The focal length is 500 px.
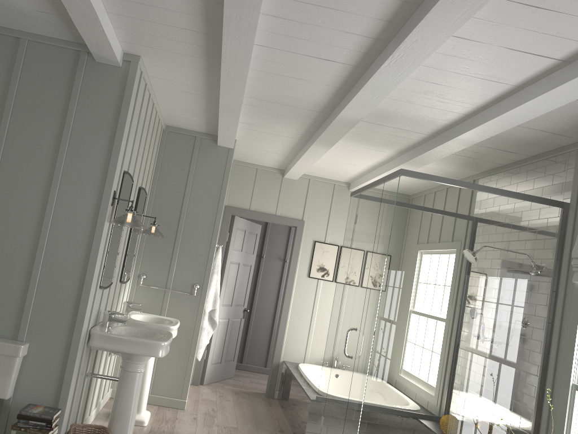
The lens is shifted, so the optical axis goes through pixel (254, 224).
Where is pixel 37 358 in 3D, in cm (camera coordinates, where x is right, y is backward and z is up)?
(-139, -321, -86)

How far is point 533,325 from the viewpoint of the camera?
341 centimetres

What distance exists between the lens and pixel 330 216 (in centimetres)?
627

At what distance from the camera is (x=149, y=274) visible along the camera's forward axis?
5035 mm

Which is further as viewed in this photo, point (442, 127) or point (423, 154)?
point (423, 154)

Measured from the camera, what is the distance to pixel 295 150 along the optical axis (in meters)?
5.19

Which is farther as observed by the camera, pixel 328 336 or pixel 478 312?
pixel 328 336

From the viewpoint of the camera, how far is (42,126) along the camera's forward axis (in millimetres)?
3309

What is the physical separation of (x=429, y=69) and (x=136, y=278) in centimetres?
340

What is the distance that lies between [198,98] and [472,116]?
6.76 feet

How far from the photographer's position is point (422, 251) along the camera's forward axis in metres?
3.37

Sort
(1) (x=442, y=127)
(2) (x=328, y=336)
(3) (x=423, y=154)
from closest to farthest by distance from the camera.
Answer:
(1) (x=442, y=127), (3) (x=423, y=154), (2) (x=328, y=336)

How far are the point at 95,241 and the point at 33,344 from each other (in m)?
0.76

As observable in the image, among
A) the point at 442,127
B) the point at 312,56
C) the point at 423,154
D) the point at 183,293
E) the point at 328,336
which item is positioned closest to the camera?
the point at 312,56

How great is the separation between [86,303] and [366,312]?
192 centimetres

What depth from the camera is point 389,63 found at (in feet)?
8.49

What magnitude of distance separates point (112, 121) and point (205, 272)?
7.02ft

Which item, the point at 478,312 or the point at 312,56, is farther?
the point at 478,312

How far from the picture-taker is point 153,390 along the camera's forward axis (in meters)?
4.96

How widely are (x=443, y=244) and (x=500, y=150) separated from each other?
113 cm

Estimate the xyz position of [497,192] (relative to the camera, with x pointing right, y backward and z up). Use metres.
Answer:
(1.67, -3.43, 0.22)

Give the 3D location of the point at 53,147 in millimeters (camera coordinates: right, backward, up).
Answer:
(-1330, -3308, 514)

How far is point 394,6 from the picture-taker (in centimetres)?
224
